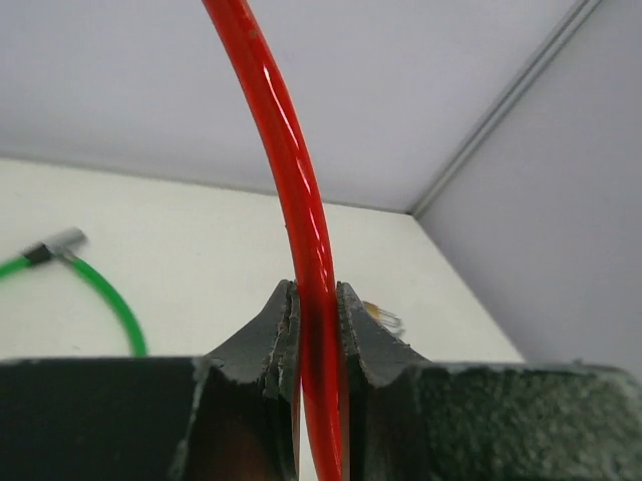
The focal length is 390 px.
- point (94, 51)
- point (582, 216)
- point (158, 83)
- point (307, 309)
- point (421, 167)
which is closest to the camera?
point (307, 309)

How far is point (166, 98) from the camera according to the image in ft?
1.725

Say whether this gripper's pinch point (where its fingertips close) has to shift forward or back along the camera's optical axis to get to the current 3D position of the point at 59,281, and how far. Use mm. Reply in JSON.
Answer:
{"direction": "forward", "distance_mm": 243}

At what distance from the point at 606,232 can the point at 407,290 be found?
356 millimetres

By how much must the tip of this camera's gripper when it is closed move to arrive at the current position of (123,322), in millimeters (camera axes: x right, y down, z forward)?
(-197, 59, 239)

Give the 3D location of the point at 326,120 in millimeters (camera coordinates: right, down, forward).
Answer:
(9, -211, 671)

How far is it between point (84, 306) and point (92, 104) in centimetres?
26.5

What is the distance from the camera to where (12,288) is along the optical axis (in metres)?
0.364

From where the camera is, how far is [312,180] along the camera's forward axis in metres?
0.120

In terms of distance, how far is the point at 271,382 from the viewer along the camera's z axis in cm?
7.2

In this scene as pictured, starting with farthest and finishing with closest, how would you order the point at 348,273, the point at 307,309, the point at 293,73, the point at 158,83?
1. the point at 348,273
2. the point at 293,73
3. the point at 158,83
4. the point at 307,309

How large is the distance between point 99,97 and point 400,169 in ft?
1.908

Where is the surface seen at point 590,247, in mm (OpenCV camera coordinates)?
(478, 5, 691)

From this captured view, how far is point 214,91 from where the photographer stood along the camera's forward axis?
1.795ft

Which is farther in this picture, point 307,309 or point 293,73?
point 293,73

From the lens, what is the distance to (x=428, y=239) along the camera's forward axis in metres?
0.894

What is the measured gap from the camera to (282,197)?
0.120m

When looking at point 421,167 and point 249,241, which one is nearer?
point 249,241

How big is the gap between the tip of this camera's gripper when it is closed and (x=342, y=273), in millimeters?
493

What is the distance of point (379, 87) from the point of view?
667mm

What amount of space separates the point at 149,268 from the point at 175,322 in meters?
0.079

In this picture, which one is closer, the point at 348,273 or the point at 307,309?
the point at 307,309

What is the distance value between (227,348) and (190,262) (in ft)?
1.430

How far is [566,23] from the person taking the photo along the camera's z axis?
28.70 inches

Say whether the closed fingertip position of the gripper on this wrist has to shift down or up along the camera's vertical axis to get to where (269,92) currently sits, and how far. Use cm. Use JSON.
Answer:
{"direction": "up", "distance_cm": 6.2}

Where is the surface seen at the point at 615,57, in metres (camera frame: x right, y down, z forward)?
(0.512, -0.326, 0.678)

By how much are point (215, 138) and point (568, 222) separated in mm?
644
